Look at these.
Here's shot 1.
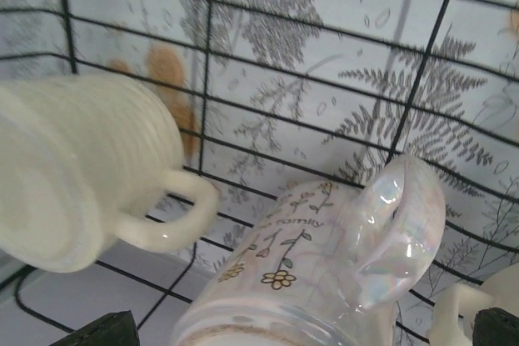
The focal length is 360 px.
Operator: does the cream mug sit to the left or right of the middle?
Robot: Left
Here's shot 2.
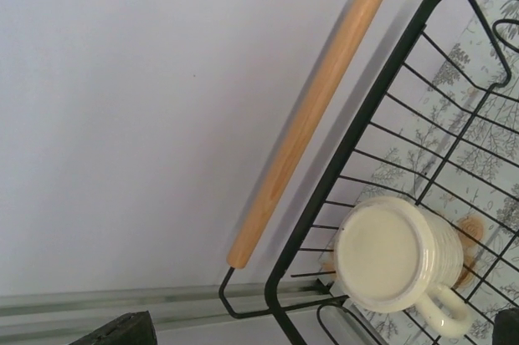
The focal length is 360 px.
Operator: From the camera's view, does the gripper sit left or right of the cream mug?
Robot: Left
